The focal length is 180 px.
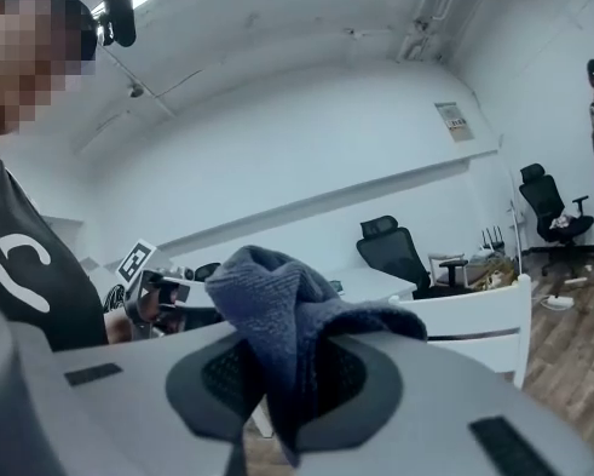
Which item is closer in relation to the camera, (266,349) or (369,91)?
(266,349)

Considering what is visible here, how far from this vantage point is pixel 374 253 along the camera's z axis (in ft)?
4.75

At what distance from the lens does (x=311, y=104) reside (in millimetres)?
1680

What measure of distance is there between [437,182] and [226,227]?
92.82 inches

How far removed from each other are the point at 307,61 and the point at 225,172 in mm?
1644

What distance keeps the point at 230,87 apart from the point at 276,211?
63.11 inches

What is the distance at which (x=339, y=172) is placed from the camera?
1.65 meters

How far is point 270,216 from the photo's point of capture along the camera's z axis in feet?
5.96

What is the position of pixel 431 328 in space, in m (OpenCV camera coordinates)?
(0.349, 0.240, 0.395)

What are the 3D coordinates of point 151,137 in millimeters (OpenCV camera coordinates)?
(-1841, -1254, 1756)

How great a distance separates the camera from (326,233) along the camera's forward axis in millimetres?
1784

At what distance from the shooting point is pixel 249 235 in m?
1.83

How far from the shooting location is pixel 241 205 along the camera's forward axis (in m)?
1.69

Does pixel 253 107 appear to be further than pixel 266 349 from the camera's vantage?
Yes

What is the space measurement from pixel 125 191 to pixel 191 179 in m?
1.07

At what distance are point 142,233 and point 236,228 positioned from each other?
1174mm

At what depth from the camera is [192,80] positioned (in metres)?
1.41

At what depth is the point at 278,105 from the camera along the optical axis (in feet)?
5.56

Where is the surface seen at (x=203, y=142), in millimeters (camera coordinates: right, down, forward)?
(-1019, -1038, 1722)

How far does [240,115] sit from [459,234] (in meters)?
2.78
